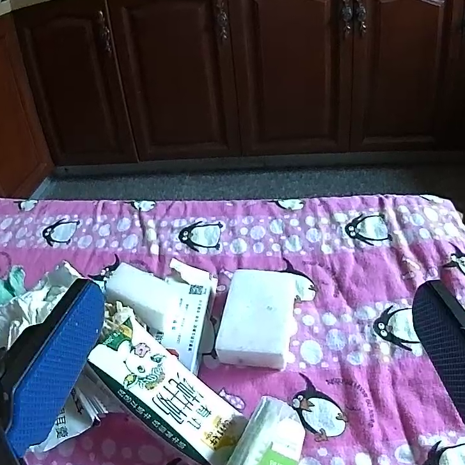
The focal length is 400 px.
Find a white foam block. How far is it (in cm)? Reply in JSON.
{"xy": [257, 323], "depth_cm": 30.8}
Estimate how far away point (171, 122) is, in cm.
139.1
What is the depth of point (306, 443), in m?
0.24
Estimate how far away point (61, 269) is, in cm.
32.5
